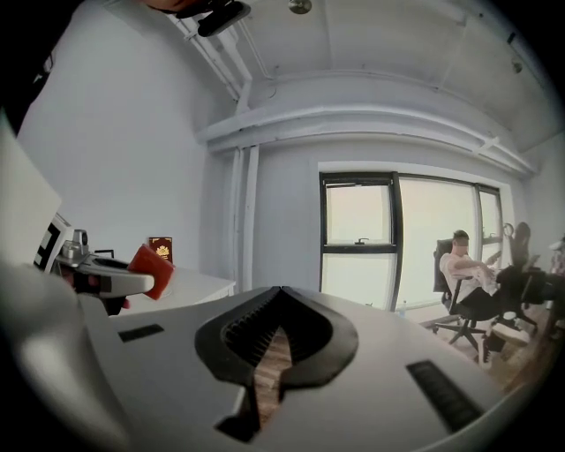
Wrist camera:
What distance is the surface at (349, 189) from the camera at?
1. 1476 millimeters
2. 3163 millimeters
1. 1476 millimeters
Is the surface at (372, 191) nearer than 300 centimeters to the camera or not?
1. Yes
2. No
1. Yes
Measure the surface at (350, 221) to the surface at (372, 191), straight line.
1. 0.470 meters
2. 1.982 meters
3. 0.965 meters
1. 0.470 meters
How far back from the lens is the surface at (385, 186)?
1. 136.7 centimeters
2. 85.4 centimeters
1. 136.7 centimeters
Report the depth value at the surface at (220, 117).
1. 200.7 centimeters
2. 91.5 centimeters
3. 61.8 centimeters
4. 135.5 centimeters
4. 135.5 centimeters
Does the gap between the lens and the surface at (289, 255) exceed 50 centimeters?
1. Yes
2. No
1. Yes
